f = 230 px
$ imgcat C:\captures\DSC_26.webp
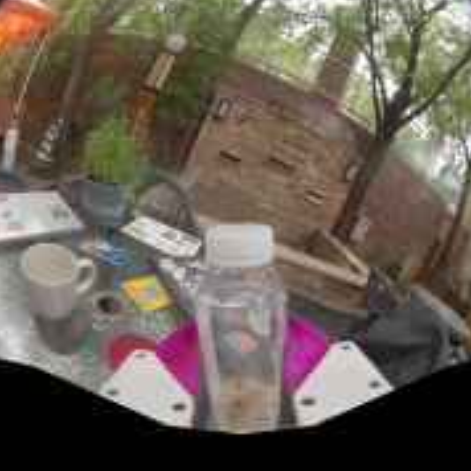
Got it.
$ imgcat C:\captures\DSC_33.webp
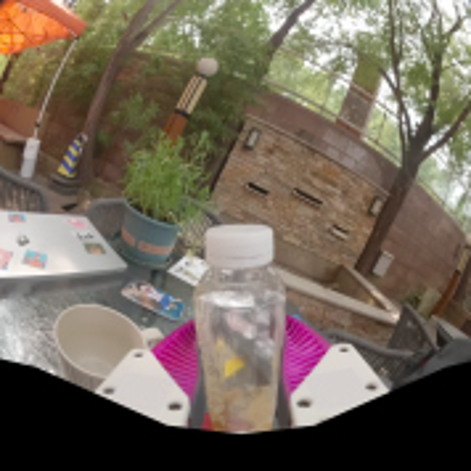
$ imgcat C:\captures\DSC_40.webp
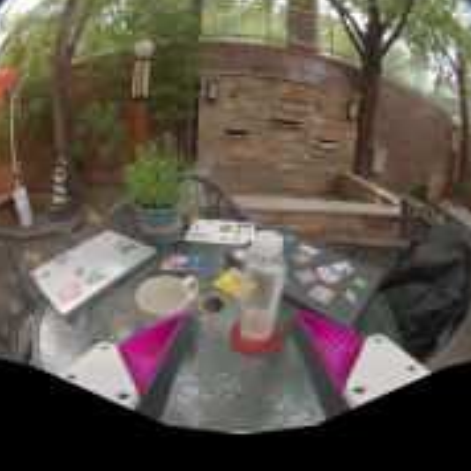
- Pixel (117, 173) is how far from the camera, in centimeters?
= 268
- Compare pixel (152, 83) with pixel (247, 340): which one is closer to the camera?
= pixel (247, 340)
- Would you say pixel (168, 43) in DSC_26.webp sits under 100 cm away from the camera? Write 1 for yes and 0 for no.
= 0
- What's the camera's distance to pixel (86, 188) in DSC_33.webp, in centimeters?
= 257
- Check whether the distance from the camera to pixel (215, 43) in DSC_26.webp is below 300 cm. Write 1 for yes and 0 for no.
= 1
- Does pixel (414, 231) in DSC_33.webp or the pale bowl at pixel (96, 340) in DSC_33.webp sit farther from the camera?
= pixel (414, 231) in DSC_33.webp
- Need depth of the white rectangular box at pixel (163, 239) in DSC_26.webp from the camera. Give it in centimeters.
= 64
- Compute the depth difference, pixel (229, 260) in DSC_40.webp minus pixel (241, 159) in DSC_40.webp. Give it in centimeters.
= -239
